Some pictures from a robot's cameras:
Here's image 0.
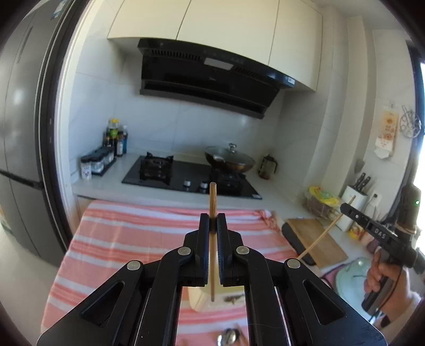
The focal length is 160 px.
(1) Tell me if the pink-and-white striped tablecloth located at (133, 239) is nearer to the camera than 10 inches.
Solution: no
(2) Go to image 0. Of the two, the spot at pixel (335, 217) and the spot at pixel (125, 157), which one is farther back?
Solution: spot at pixel (125, 157)
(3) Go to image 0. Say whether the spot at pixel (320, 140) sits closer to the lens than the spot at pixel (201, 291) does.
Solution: no
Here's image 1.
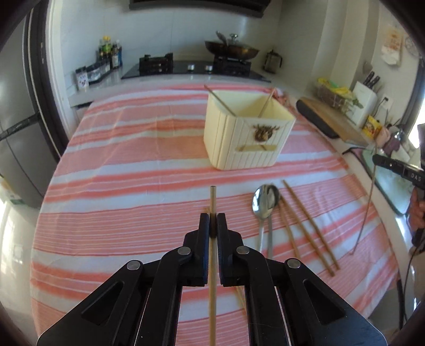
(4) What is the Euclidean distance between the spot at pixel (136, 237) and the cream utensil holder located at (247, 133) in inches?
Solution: 10.0
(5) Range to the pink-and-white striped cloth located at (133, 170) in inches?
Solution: 12.1
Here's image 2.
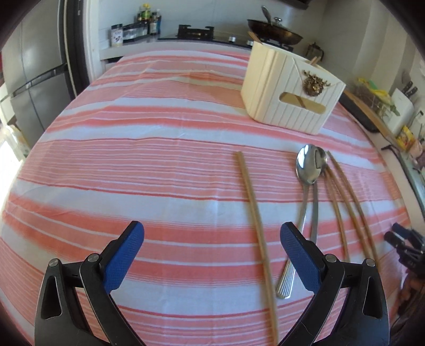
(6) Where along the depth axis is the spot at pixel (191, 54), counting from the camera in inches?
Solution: 18.3
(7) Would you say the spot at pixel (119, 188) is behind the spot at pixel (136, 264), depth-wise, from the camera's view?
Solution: yes
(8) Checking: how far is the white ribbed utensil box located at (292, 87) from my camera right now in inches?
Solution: 7.8
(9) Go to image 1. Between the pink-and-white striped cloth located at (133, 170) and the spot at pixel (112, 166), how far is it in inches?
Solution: 2.1
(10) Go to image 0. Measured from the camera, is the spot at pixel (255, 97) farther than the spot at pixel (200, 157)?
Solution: no
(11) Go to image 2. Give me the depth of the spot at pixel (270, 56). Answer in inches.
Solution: 6.9
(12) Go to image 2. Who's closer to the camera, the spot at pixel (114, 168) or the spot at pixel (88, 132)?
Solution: spot at pixel (114, 168)
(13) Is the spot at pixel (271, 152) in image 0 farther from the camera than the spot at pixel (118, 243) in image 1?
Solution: yes
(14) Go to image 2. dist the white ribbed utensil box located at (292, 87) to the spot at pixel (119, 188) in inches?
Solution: 10.4
